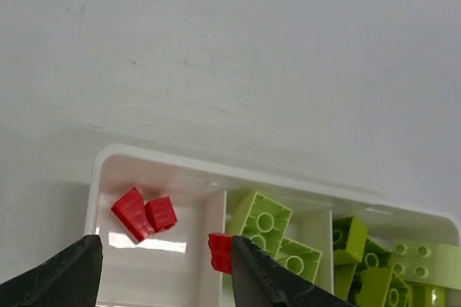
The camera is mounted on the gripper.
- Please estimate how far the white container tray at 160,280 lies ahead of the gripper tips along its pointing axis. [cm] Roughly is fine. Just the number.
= 5
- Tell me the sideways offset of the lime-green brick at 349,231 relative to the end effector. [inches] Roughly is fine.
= right by 5
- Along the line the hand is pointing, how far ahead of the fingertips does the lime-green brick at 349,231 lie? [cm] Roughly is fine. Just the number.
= 9
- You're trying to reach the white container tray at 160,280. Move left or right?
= left
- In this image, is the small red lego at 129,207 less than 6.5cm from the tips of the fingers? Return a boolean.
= False
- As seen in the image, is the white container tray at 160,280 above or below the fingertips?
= Below
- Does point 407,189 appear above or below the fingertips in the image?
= Above
